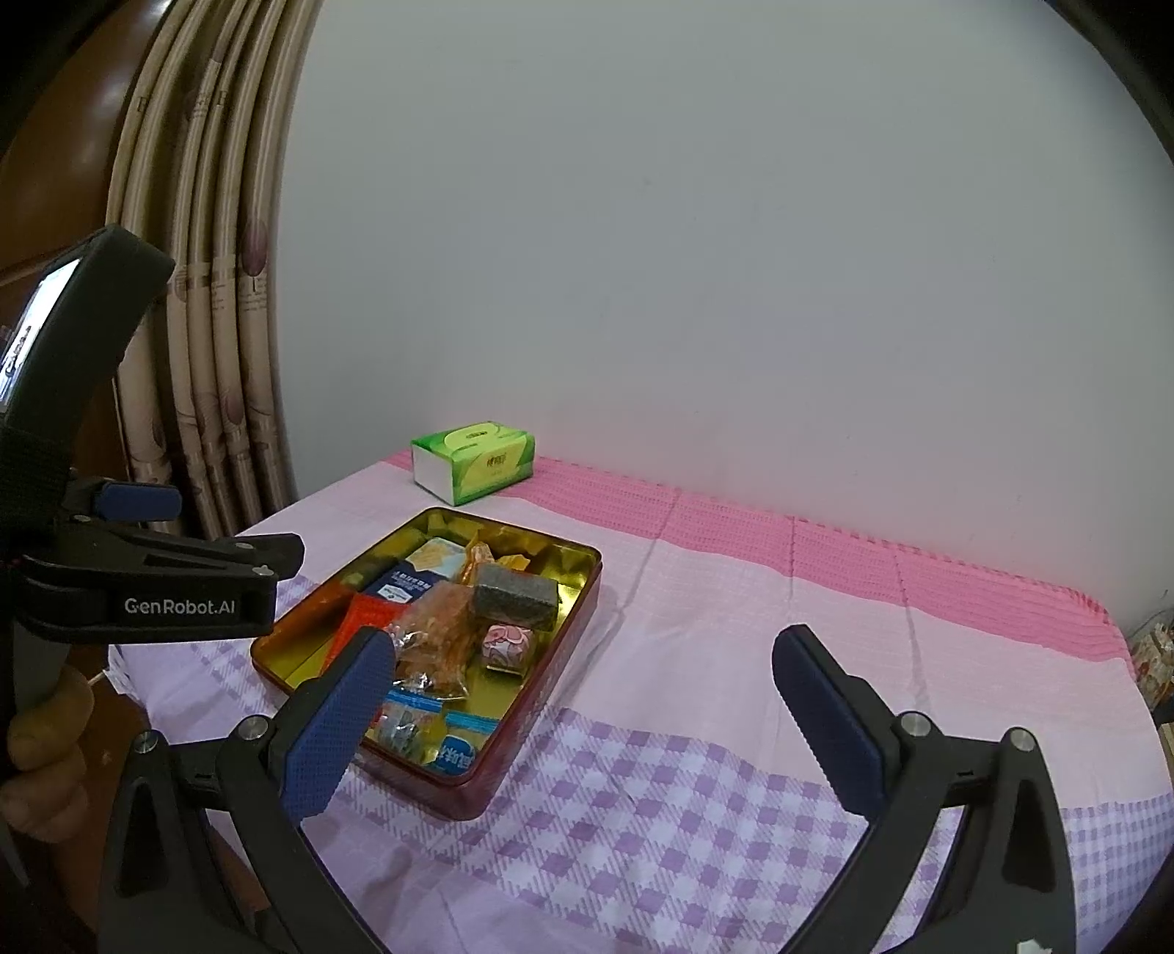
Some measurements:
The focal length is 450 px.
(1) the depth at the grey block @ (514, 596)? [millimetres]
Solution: Around 306 millimetres.
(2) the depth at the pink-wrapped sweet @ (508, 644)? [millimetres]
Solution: Around 299 millimetres.
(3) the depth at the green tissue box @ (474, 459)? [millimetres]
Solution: Around 514 millimetres.
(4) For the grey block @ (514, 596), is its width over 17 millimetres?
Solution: Yes.
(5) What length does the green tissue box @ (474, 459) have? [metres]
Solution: Around 0.161 metres.
